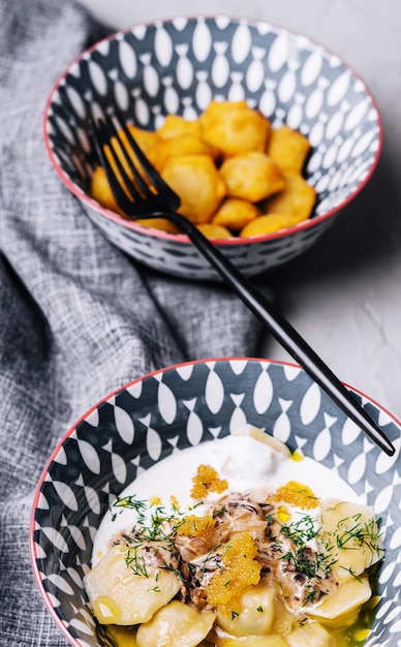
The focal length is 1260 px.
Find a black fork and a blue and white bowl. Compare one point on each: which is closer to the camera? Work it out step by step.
Black fork: at (261, 307), depth ≈ 47.6 cm
Blue and white bowl: at (187, 90), depth ≈ 60.6 cm
Depths: 47.6 < 60.6
Answer: black fork
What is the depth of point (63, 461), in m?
0.447
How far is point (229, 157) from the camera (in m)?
0.563
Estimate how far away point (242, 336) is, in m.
0.538
